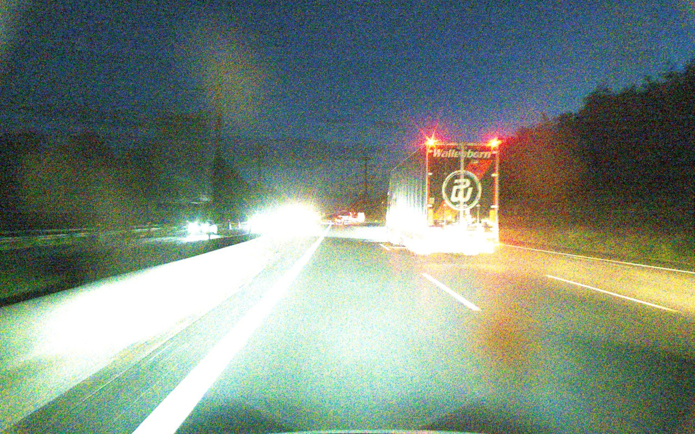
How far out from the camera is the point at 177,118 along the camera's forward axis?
45.3ft

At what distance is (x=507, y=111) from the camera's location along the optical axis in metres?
19.1

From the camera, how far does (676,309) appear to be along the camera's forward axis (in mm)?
10454

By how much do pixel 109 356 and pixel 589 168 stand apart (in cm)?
4728

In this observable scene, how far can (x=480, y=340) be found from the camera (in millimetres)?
7417

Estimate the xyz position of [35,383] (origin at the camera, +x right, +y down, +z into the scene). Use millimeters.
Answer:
(-2506, 1283, 4611)

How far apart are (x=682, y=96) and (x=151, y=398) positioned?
3934 centimetres

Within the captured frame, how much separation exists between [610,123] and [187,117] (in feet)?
141

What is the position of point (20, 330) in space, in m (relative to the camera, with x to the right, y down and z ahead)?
(-2.63, 0.88, 4.62)

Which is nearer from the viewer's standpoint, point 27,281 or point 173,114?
point 27,281

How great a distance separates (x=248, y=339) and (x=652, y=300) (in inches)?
331

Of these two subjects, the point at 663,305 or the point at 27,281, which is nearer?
the point at 27,281

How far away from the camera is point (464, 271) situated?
17518 millimetres

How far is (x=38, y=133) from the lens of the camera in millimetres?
64706

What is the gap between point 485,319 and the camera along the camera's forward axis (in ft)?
29.5

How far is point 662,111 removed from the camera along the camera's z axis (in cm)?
4441

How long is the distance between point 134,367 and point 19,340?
4.83ft

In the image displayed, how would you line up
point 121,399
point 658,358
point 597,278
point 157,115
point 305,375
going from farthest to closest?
point 597,278
point 157,115
point 658,358
point 305,375
point 121,399

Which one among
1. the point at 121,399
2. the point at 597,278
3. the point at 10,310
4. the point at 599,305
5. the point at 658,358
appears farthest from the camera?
the point at 597,278

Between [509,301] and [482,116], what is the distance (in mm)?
9270

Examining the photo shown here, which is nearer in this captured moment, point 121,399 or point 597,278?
point 121,399

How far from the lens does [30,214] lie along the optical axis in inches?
1868

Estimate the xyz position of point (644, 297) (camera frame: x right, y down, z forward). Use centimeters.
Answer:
(599, 164, 1201)
